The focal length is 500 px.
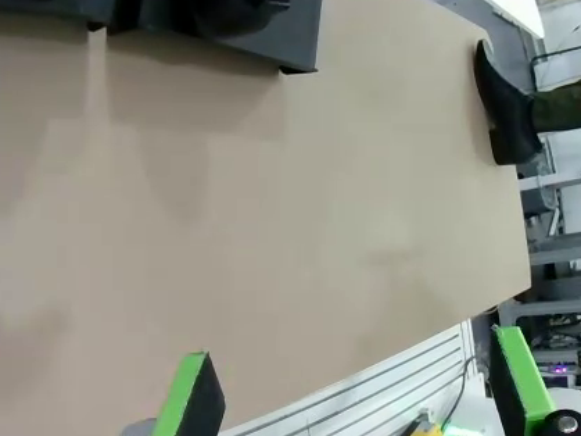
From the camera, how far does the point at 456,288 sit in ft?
2.618

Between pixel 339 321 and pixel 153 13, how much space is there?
0.401 metres

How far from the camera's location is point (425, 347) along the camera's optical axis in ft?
3.090

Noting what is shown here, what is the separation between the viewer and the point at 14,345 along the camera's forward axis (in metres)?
0.350

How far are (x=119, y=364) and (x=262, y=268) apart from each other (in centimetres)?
18.6

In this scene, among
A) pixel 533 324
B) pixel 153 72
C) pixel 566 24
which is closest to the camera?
pixel 153 72

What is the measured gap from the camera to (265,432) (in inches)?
26.30

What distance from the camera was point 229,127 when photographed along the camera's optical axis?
52.6 cm

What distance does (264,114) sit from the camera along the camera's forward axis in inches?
22.02

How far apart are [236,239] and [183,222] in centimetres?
6.3

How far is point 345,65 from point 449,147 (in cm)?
27.7

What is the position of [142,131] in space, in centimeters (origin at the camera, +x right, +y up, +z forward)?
(-14.0, 8.0, 45.5)

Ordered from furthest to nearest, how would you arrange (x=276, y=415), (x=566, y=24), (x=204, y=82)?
(x=566, y=24), (x=276, y=415), (x=204, y=82)

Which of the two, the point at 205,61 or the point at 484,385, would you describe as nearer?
the point at 205,61

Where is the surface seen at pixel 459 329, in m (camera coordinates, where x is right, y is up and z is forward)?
(0.365, -0.246, 1.042)

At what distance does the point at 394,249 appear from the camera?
27.33 inches

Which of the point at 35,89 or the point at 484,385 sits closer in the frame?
the point at 35,89

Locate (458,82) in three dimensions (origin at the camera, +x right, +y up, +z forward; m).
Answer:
(0.316, 0.259, 0.901)

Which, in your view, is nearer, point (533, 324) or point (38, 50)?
point (38, 50)

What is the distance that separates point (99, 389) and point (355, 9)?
1.997 feet

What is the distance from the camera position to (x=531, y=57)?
4.067 meters

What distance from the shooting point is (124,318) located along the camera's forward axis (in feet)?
1.376

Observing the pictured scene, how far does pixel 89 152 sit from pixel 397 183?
44.7cm
